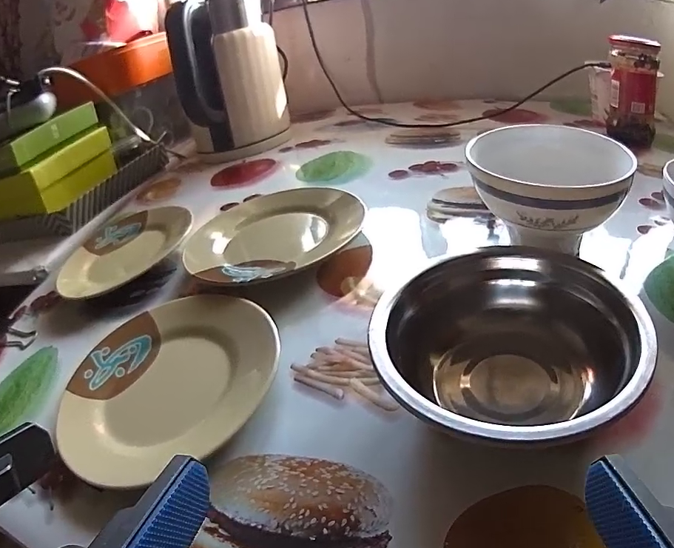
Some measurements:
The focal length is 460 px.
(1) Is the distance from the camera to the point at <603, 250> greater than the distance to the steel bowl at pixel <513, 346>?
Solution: Yes
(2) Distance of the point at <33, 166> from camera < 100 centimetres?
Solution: Yes
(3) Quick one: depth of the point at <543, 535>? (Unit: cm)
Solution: 14 centimetres
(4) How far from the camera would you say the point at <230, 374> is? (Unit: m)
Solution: 0.24 metres
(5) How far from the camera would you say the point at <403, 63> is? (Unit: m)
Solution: 0.70 metres
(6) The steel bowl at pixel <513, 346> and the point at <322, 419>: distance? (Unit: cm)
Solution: 10 centimetres
